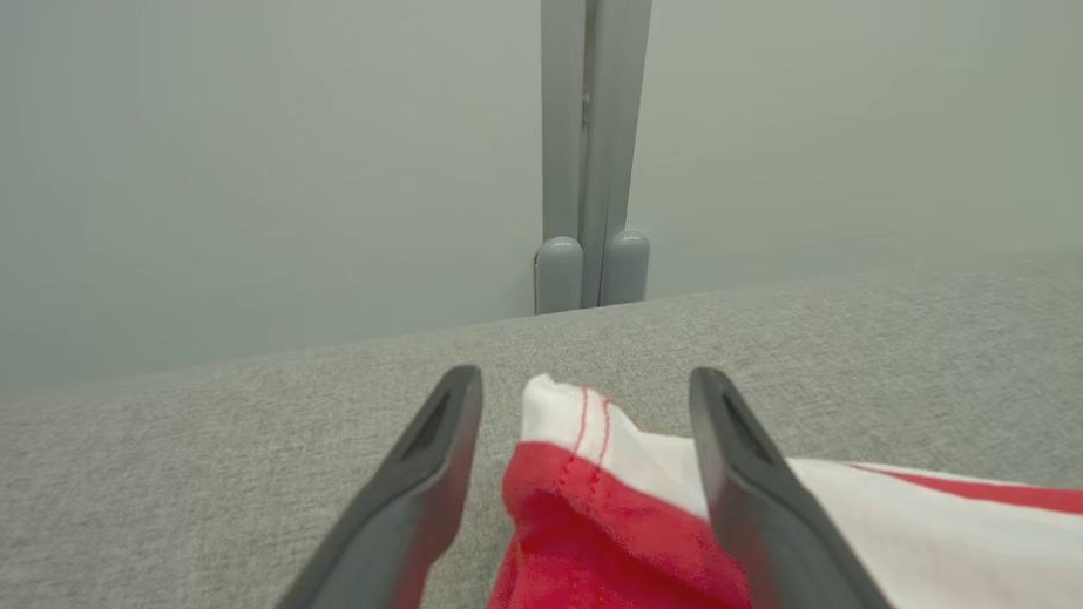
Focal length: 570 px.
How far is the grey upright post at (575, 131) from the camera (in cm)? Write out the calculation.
Real size ~ 7.4 cm
Endpoints: (541, 131), (635, 133)
Size in pixels = sqrt((635 - 541)**2 + (133 - 131)**2) = 94 px
Depth = focal length * real size / size in pixels = 570 * 7.4 / 94 = 44.9 cm
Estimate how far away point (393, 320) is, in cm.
48.8
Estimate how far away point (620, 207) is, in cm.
48.2
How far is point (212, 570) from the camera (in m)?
0.124
